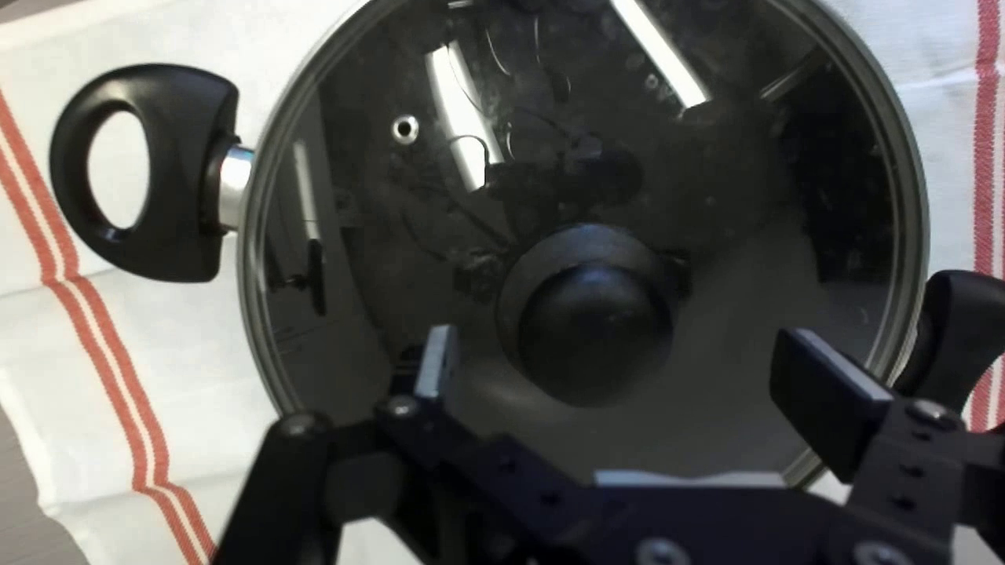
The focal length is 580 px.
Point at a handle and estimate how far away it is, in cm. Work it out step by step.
Location: (188, 185)
Edges: (124, 270), (172, 64)
Size in the image = √((172 − 124)² + (270 − 64)²) = 212 px
True size ≈ 7.8 cm
Depth = focal length × true size ÷ size in the image = 580 × 7.8 ÷ 212 = 21.3 cm
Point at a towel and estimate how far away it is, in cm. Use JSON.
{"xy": [203, 354], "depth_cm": 34.4}
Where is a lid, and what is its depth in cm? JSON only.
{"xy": [582, 187], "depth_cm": 18.8}
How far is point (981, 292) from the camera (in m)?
0.201
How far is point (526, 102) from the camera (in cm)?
18.4
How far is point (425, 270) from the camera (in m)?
0.202
